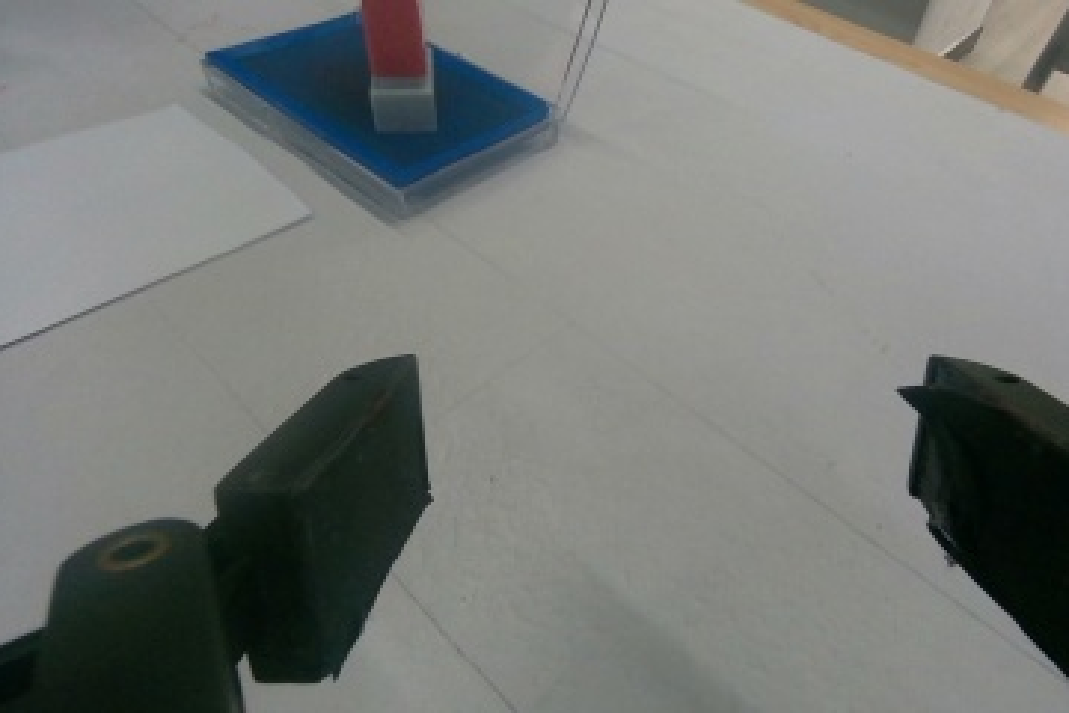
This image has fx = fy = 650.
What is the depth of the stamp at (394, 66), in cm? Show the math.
Real size ≈ 2.4 cm
Opposite edges: (370, 69), (432, 63)
Size in pixels = √((432 − 370)² + (69 − 63)²) = 62 px
Depth = focal length × real size ÷ size in pixels = 650 × 2.4 ÷ 62 = 25.2 cm
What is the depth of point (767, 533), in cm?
17.4
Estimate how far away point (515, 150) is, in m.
0.275
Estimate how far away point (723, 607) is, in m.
0.159
